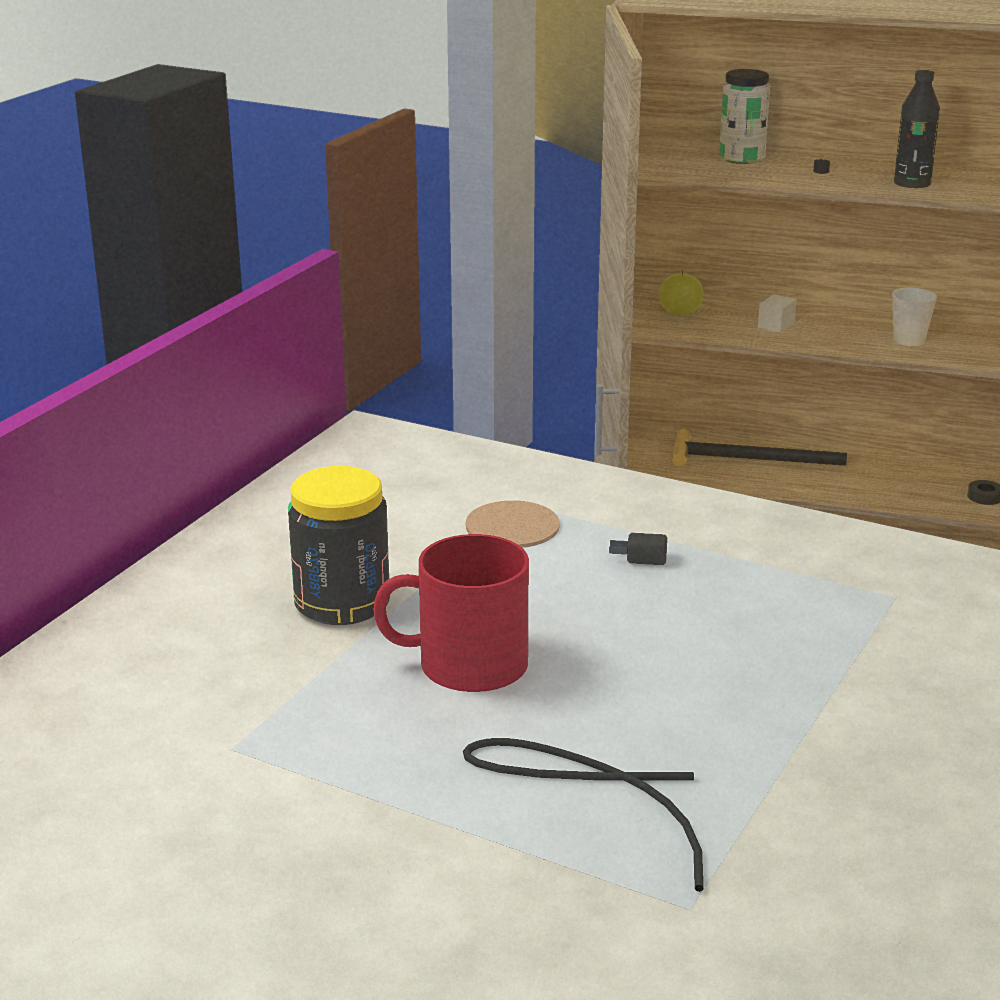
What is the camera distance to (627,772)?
122.8 cm

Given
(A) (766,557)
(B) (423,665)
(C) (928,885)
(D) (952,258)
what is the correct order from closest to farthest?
(C) (928,885) < (B) (423,665) < (A) (766,557) < (D) (952,258)

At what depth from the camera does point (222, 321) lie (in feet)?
5.231

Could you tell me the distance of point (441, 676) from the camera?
1.336m

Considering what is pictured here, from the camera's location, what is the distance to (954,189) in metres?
2.776

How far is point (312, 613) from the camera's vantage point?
4.654 feet

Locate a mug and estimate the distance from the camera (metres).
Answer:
(467,618), 1.302 metres

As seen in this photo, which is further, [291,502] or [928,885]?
[291,502]

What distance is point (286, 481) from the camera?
5.466ft

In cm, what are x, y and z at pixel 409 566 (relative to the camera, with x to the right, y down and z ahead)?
(-8.2, 6.0, 151.3)

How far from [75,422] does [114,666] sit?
0.712 feet

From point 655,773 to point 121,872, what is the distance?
384 mm

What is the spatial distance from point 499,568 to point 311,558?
0.517 ft

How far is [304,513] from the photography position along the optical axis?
4.532ft

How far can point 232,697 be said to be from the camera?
1327 millimetres

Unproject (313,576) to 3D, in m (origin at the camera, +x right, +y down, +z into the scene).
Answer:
(-0.156, 0.064, 1.400)

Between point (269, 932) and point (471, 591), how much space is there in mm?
319

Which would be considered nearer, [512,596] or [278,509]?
[512,596]
